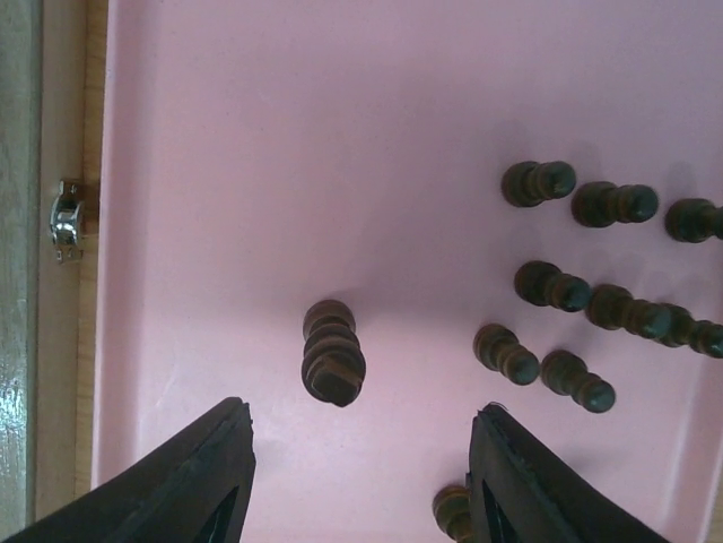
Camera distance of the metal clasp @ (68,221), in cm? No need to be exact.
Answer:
About 13 cm.
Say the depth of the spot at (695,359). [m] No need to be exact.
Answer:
About 0.17 m.
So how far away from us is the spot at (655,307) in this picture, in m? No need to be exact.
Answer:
About 0.14 m.
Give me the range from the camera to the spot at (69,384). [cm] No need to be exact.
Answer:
About 14 cm.
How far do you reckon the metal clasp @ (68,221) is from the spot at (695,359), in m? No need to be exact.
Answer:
About 0.22 m.
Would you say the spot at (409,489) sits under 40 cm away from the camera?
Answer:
Yes.
